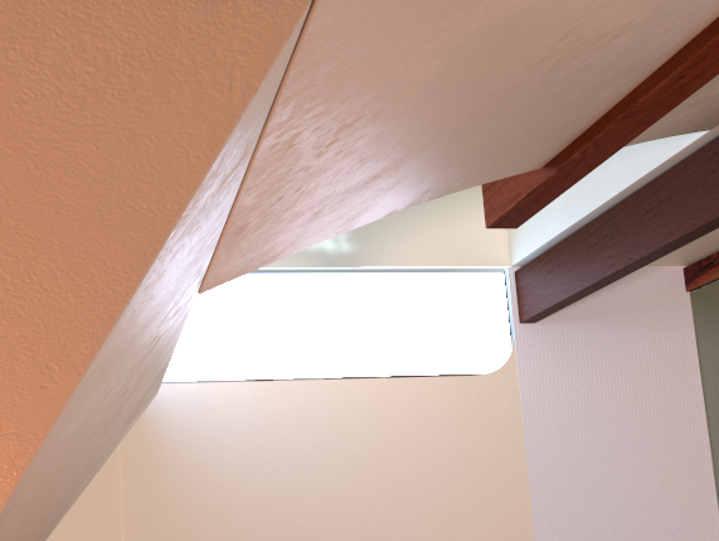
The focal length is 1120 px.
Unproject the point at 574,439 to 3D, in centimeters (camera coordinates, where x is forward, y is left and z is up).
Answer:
(588, -114, -90)

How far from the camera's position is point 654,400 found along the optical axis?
605 centimetres

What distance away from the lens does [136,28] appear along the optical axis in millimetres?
899

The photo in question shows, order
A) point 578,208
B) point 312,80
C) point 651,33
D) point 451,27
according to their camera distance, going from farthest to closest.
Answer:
point 578,208 > point 651,33 > point 451,27 > point 312,80

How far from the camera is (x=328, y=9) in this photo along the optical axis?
96 centimetres

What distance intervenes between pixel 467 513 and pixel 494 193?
2.71 m

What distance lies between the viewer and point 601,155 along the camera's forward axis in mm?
2846

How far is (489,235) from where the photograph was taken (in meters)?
6.11

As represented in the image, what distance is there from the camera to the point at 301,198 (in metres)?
1.67

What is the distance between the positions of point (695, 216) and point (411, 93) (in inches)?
121

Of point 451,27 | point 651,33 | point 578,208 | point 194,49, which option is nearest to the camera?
point 194,49

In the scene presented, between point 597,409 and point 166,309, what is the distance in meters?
4.72

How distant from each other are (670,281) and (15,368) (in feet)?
18.1

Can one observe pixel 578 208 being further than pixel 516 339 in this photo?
No

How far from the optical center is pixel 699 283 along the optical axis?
6142mm

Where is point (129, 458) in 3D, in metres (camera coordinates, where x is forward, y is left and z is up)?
(5.34, 1.12, -0.91)

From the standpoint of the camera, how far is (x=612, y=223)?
4947 millimetres

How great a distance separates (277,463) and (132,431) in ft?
2.39

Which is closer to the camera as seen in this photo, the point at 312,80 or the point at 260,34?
the point at 260,34

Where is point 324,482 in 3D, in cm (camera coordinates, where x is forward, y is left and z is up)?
(553, 18, -106)

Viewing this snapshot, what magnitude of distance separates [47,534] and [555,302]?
3.34 meters

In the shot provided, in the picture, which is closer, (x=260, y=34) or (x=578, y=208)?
(x=260, y=34)

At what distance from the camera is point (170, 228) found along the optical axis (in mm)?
1053
